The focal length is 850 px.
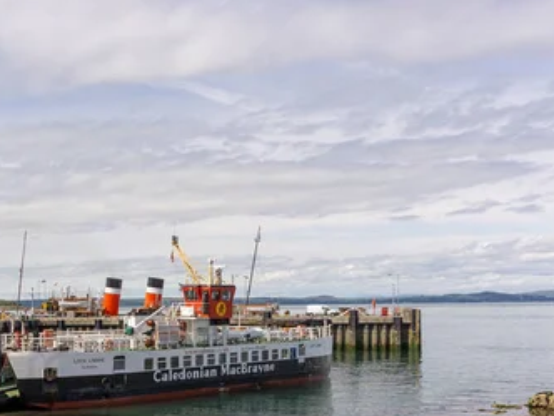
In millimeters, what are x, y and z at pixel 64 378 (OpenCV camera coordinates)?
(-11015, 8825, 43812)

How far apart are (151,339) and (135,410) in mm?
6087

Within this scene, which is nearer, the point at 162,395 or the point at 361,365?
the point at 162,395

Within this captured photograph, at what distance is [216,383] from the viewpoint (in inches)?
2047

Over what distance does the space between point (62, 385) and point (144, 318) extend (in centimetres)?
1056

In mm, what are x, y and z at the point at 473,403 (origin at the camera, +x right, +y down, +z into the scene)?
(11718, 11709, 51606)

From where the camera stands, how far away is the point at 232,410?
47073 mm

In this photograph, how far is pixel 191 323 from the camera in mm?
52374

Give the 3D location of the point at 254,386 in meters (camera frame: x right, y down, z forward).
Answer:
(-1.46, 11.45, 54.65)

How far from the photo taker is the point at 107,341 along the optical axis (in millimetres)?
46813

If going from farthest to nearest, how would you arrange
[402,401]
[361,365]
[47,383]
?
[361,365], [402,401], [47,383]

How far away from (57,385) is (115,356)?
3.80m

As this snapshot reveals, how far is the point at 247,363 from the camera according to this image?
178 feet

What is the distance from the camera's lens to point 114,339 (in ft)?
155

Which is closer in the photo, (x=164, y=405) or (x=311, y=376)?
(x=164, y=405)

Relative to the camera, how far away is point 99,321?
78136 mm

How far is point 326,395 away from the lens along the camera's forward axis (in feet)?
179

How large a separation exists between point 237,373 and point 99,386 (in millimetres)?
10817

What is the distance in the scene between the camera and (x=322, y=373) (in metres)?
60.2

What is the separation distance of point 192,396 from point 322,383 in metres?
12.3

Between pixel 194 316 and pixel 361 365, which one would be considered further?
pixel 361 365

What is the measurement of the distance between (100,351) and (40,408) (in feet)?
14.5

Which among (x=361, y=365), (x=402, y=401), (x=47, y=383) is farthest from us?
(x=361, y=365)
